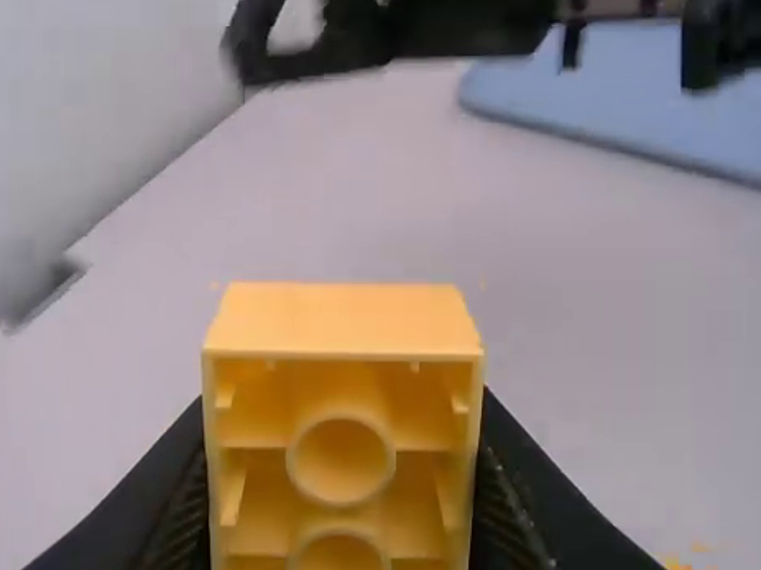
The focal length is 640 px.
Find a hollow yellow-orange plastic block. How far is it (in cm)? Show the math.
Location: (344, 388)
Endpoints: (206, 430), (479, 430)
Size in the image = 479 − 206 = 273 px
True size ≈ 3.2 cm
Depth = focal length × true size ÷ size in the image = 640 × 3.2 ÷ 273 = 7.5 cm
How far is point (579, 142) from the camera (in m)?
0.580
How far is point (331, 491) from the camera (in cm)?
7.5
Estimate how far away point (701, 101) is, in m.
0.616
